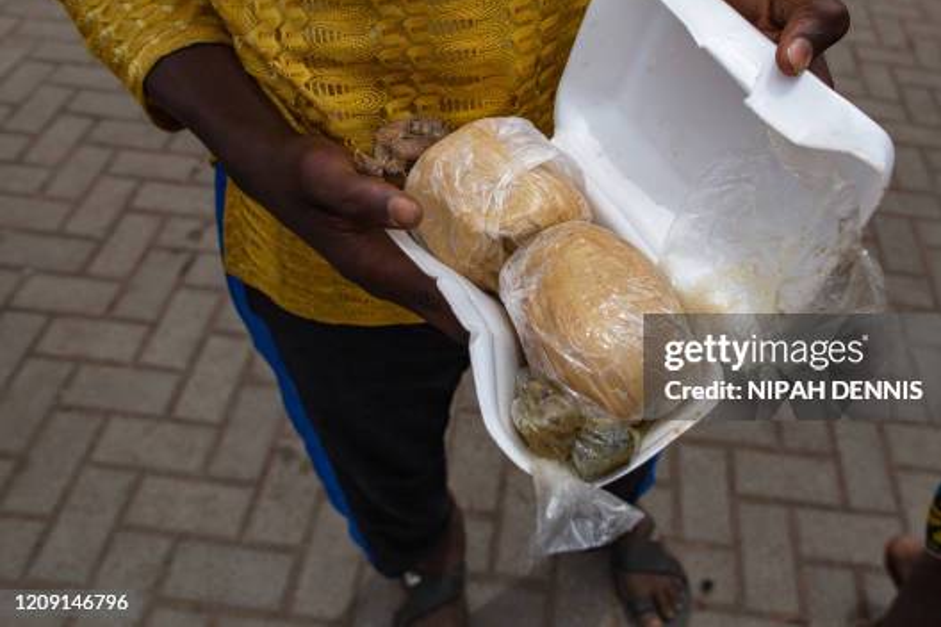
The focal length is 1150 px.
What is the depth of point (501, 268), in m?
0.796
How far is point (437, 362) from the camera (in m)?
0.944
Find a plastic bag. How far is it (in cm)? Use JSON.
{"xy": [772, 239], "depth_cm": 76.8}
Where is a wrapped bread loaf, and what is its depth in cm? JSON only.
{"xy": [589, 314], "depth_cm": 73.8}
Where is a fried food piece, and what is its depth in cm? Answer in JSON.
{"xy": [400, 148], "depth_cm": 78.2}
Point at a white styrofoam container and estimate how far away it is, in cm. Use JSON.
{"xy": [660, 143], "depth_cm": 84.4}
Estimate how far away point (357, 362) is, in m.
0.922
